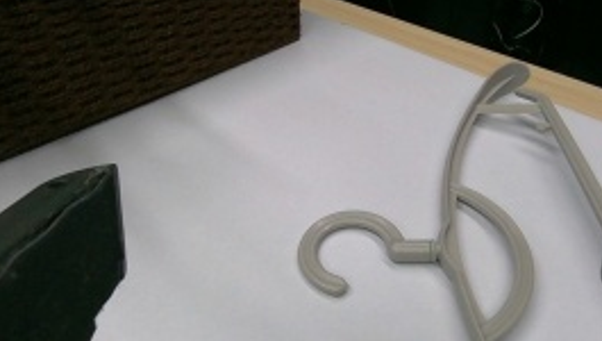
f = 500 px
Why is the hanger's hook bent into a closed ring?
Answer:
It isn't a closed ring; the hook is curved with an open end.
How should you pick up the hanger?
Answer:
Close your grip gently on a slim part of its frame, since its hook may swivel if you hold it there.
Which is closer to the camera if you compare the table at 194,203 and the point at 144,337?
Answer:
point at 144,337
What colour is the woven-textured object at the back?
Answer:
It is dark brown.
